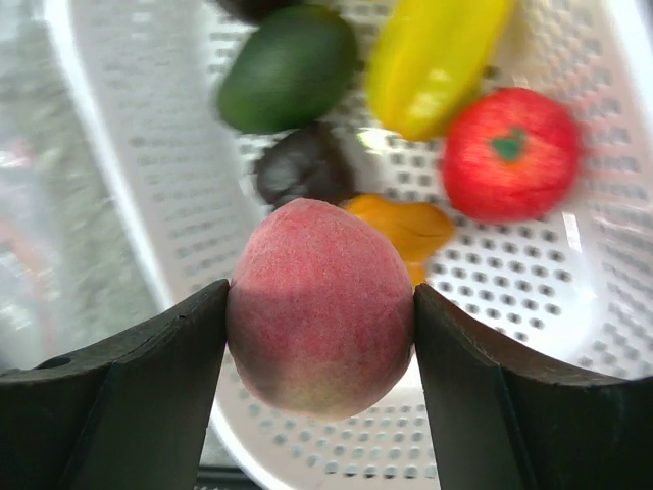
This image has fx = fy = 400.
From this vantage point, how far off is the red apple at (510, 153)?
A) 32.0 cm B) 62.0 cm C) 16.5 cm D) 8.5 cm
C) 16.5 cm
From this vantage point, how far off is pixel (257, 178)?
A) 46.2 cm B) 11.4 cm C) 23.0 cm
C) 23.0 cm
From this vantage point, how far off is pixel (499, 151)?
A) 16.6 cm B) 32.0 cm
A) 16.6 cm
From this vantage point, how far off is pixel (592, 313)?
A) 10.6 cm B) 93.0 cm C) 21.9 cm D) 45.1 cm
C) 21.9 cm
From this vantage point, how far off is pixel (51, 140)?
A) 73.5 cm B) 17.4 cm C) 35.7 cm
C) 35.7 cm
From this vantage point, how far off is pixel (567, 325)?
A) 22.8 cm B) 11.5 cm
A) 22.8 cm
